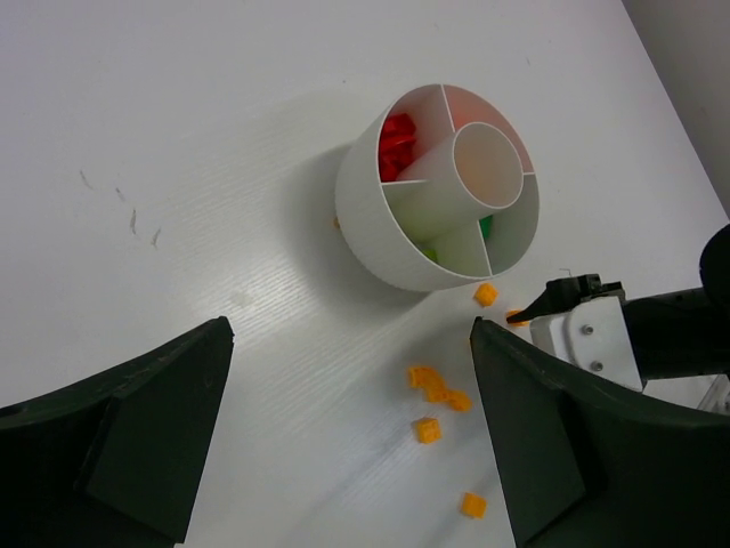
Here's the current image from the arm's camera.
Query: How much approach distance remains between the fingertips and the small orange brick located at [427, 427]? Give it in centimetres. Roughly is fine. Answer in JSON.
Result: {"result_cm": 6}
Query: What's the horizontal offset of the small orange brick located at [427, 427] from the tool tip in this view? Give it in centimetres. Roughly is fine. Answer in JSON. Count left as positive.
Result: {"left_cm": -5}
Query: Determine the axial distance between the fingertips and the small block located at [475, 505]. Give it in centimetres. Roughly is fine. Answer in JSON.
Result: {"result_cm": 1}
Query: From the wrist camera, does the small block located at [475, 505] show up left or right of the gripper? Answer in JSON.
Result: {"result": "right"}
